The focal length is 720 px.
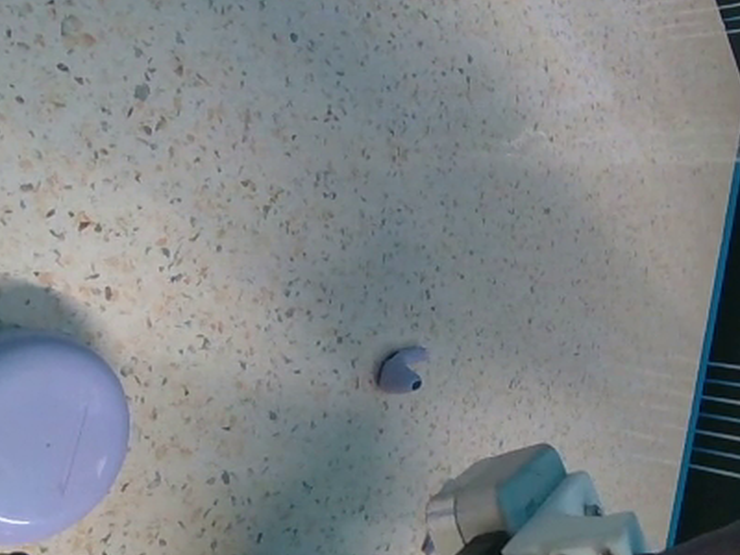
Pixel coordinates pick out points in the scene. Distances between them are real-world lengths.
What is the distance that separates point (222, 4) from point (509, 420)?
256 millimetres

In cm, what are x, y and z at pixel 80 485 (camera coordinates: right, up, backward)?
(-6.8, -4.9, -16.5)

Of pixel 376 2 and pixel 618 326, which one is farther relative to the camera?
pixel 618 326

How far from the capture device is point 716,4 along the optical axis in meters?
0.635

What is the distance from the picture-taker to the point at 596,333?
47.2 cm

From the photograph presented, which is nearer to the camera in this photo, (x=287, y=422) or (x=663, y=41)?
(x=287, y=422)

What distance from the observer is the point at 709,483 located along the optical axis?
71.7 centimetres

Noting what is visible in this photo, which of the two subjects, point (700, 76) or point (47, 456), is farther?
point (700, 76)

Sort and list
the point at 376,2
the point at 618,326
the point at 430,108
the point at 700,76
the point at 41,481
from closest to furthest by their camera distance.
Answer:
the point at 41,481 → the point at 376,2 → the point at 430,108 → the point at 618,326 → the point at 700,76

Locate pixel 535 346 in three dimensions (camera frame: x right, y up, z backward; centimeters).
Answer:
(9.2, -3.9, -39.9)

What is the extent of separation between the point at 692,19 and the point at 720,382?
37.1cm

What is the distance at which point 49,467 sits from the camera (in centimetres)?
15.9

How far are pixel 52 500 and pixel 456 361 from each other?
0.680ft

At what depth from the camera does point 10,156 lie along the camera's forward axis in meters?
0.169

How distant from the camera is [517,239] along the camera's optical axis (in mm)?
373

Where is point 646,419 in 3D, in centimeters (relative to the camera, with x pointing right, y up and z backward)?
(22.5, -11.5, -57.7)

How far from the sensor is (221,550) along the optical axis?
8.93 inches

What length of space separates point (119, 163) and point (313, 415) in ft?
0.370

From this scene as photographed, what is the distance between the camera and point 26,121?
172mm

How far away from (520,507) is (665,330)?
482 mm

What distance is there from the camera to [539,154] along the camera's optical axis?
38.5cm

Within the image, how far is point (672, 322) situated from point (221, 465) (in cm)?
49.2

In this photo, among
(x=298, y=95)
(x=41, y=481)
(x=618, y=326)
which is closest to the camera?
(x=41, y=481)
